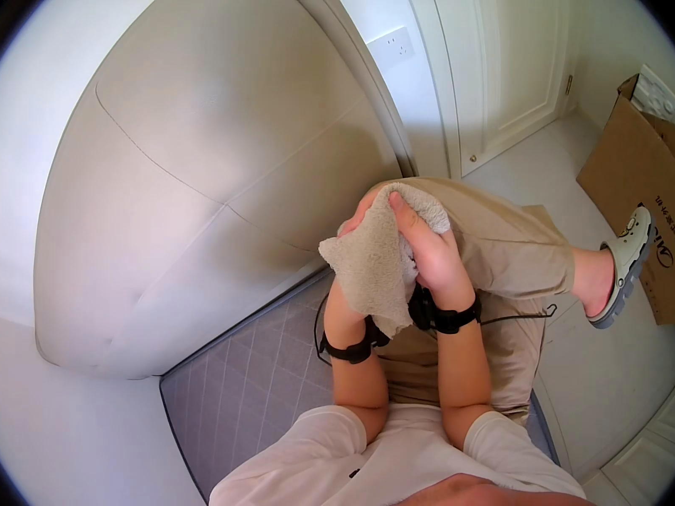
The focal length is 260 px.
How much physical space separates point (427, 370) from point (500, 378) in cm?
14.5

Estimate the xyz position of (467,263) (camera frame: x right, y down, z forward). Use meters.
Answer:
(0.197, 0.015, 0.358)

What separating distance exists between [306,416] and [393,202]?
347 millimetres

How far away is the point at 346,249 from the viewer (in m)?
0.222

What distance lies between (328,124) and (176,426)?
1.324 meters

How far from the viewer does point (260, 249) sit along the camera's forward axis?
0.471 meters

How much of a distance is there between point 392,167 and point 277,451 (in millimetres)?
480

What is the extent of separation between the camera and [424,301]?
309 mm

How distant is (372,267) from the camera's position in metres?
0.205

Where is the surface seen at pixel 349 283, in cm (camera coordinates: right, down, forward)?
(1.1, 2.6, 22.1)

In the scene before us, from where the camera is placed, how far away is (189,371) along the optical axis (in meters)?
0.850

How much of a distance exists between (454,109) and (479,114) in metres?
0.123

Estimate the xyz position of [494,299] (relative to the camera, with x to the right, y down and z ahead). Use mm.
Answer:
(288, 82, 408)

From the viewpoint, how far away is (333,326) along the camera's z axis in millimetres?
283

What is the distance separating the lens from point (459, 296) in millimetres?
251

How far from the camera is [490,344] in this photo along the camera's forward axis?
39.5 centimetres

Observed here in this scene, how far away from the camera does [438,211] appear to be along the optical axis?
0.680 ft

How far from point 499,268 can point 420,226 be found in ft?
0.747
